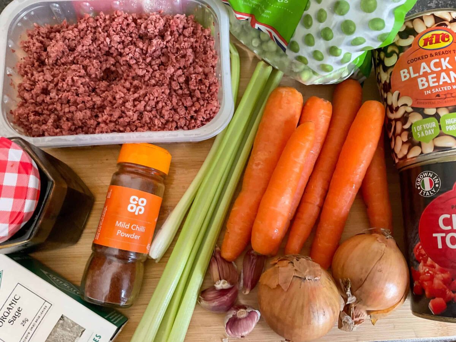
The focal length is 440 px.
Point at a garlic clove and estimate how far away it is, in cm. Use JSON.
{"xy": [251, 269], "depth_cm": 36.6}
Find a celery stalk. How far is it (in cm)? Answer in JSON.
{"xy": [196, 182], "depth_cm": 38.3}
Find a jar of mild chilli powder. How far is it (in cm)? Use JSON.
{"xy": [125, 225], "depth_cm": 34.5}
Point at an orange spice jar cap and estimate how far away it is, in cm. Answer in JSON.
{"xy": [146, 155], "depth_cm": 34.8}
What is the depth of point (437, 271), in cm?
32.5
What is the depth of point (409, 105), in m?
0.347
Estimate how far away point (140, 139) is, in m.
0.358
